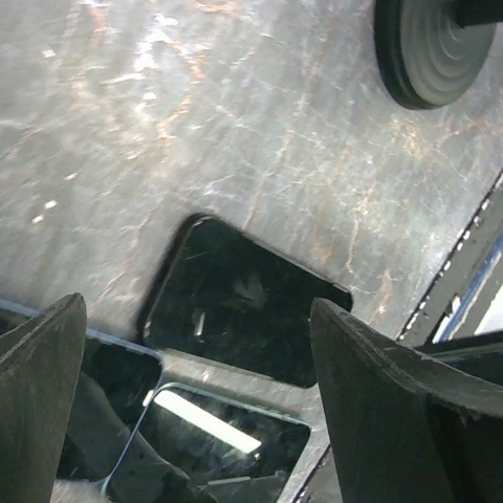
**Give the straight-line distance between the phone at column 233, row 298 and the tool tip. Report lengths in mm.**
94mm

